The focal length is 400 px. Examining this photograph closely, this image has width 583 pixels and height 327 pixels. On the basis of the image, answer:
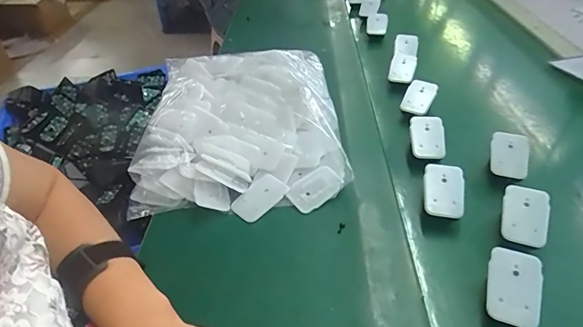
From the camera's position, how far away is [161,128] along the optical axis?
1.754 ft

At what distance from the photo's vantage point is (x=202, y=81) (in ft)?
2.022

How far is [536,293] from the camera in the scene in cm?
35.1

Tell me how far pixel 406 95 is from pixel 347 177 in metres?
0.215

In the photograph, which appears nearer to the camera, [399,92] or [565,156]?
[399,92]

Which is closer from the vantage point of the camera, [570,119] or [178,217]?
[178,217]

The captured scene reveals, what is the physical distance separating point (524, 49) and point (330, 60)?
38.0cm

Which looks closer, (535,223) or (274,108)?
(535,223)

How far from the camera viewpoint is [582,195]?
0.892m

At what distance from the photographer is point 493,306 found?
36.0 centimetres

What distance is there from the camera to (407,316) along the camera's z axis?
0.372 m

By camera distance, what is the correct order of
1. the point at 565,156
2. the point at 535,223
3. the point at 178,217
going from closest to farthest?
the point at 535,223, the point at 178,217, the point at 565,156

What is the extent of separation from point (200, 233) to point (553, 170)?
883 mm

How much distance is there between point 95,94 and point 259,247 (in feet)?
2.063

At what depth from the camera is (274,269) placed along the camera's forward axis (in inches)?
18.18

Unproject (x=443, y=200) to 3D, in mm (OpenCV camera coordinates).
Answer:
(172, 42, 454)

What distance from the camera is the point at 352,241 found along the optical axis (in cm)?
44.6

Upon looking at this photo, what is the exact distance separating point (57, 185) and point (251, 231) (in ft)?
0.679

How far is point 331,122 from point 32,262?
394 mm

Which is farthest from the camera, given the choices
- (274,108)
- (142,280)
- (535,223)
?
(274,108)

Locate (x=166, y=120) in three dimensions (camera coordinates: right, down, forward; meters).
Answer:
(-0.171, -0.059, 0.547)

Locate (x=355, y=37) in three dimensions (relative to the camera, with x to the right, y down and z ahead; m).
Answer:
(0.140, -0.276, 0.876)

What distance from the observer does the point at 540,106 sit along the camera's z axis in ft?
2.883
